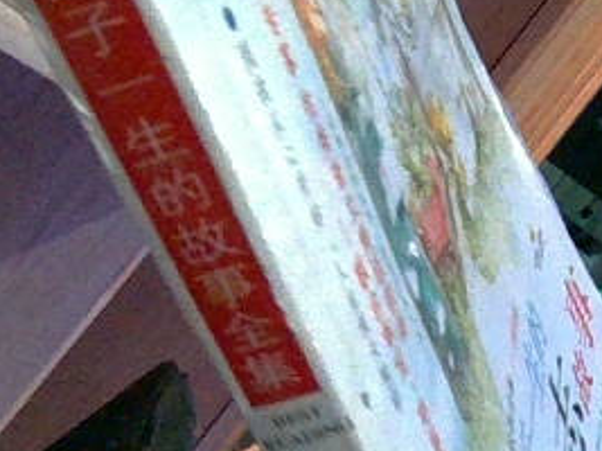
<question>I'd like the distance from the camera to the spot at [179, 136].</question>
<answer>about 87 mm</answer>
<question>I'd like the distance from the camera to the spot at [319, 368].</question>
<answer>about 93 mm</answer>
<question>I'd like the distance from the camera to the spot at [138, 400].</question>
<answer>about 91 mm</answer>
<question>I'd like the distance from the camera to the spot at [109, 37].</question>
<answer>about 84 mm</answer>
